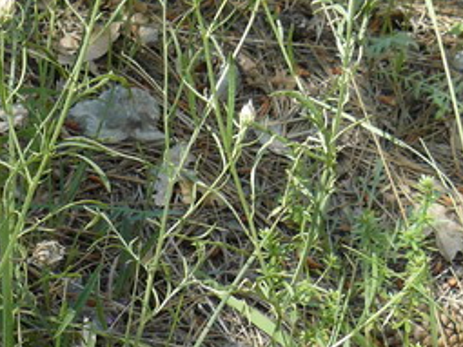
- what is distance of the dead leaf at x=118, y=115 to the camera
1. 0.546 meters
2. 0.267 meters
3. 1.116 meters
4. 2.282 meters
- 3.
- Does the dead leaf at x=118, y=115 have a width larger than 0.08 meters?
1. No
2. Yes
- 1.
